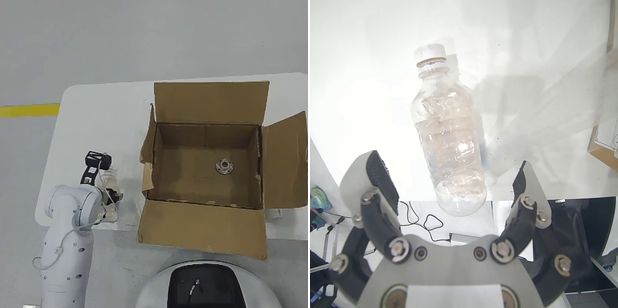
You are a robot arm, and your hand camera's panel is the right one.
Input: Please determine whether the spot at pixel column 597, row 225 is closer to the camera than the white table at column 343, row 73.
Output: No
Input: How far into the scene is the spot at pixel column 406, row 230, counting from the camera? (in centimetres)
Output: Roughly 119.9cm
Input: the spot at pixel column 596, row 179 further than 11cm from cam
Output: Yes
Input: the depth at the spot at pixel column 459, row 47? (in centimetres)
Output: Roughly 15.1cm
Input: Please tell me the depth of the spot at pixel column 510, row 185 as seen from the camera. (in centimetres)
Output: Roughly 21.5cm
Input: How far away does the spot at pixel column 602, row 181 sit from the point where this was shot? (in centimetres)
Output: Roughly 19.5cm
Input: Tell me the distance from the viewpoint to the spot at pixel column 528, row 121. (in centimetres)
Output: Roughly 17.5cm
